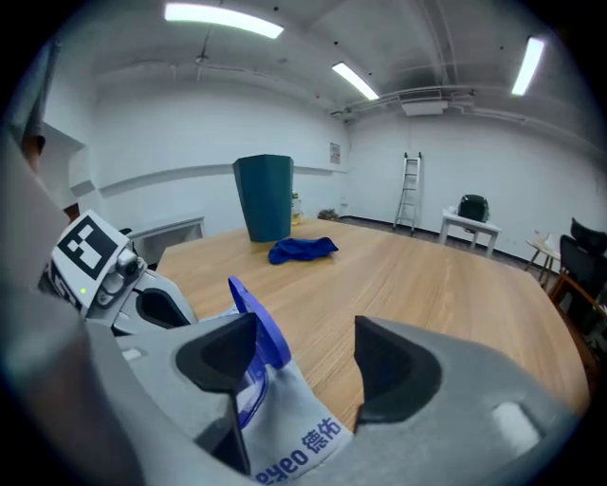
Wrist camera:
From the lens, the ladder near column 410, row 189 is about 284.7 centimetres away.
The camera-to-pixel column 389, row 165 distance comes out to 310.1 centimetres.
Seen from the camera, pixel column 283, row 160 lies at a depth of 41.2 centimetres.
